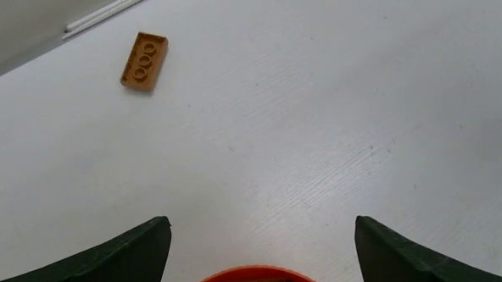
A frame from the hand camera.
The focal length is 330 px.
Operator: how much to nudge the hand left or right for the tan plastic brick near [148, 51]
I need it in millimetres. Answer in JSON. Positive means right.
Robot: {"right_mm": -129}
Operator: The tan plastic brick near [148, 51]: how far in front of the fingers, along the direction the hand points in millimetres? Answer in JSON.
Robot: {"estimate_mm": 262}
